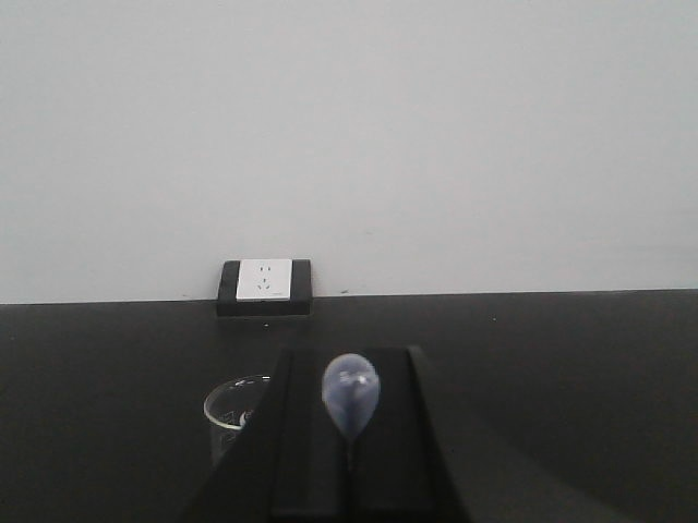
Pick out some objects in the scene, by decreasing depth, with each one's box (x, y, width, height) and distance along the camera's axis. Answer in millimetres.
1. black power socket box: [216, 259, 96, 58]; 856 mm
2. clear glass cup: [204, 375, 66, 90]; 415 mm

